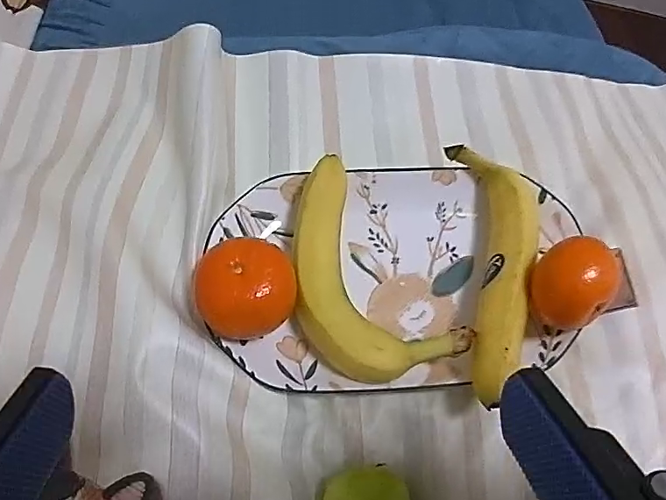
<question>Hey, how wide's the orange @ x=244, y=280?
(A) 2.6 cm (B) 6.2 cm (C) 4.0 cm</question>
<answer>(B) 6.2 cm</answer>
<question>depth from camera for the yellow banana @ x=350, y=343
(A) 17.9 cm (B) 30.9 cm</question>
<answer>(B) 30.9 cm</answer>
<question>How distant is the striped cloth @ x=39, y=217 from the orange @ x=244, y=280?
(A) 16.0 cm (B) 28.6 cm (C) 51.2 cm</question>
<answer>(A) 16.0 cm</answer>
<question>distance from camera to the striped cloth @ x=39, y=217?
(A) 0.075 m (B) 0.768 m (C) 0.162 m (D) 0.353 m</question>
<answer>(D) 0.353 m</answer>
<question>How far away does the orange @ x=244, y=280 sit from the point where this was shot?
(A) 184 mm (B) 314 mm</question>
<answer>(B) 314 mm</answer>
